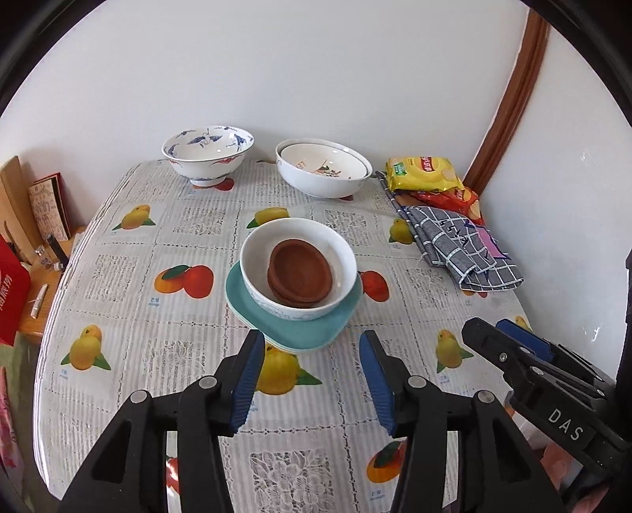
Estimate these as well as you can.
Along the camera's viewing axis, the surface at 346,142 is 535 millimetres out.
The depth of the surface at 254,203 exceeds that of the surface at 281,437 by 208 millimetres.
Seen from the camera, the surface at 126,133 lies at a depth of 381 millimetres.
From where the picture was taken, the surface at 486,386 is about 270 millimetres away.
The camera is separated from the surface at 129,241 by 300 millimetres.
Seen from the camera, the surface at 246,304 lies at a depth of 248 millimetres.
